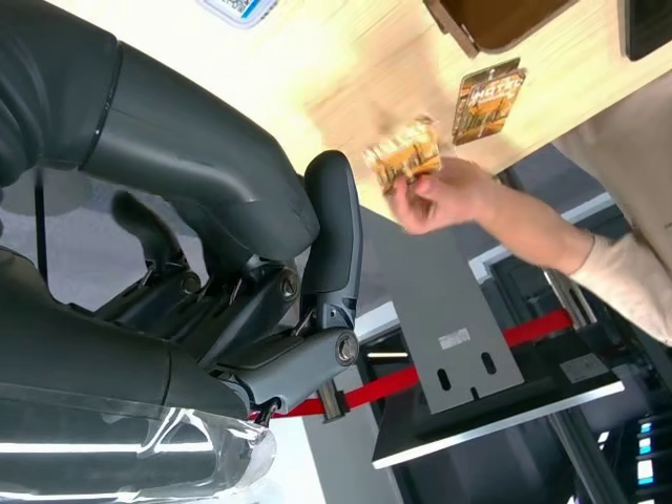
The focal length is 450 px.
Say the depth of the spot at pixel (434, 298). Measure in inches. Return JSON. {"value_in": 42}
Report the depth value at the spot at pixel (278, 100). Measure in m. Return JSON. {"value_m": 0.35}
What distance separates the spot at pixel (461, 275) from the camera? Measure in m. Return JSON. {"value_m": 1.07}
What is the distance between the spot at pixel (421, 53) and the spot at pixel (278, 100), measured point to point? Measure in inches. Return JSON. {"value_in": 5}
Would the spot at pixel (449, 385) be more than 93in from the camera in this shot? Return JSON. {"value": false}
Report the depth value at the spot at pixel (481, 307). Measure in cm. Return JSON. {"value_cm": 103}
